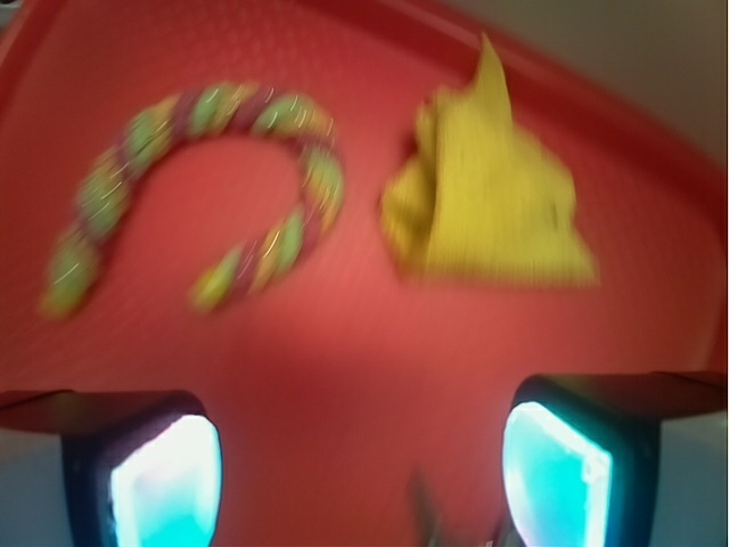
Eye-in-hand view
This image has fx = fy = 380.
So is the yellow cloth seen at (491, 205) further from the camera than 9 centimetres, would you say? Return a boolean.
true
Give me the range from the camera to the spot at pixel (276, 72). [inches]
6.8 inches
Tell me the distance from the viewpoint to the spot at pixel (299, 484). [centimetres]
16.8 centimetres
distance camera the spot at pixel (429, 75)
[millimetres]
180 millimetres
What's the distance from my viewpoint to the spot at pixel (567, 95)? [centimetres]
17.7 centimetres
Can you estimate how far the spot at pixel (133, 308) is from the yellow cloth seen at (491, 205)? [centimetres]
16.7 centimetres
